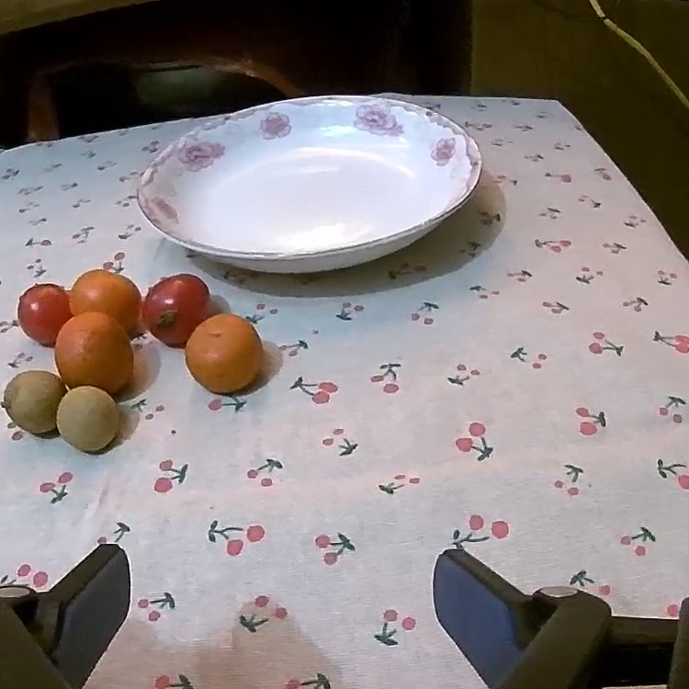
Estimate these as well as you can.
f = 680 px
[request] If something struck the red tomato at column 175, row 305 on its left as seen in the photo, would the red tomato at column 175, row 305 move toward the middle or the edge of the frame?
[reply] The middle
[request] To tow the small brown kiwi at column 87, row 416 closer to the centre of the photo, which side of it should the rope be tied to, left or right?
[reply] Right
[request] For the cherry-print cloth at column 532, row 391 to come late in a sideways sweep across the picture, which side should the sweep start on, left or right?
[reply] Left
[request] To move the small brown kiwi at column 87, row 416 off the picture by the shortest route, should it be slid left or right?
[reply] Left
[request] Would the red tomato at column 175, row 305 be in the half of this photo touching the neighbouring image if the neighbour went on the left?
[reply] Yes
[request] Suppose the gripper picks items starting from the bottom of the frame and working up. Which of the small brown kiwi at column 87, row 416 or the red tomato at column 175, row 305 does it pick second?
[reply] The red tomato
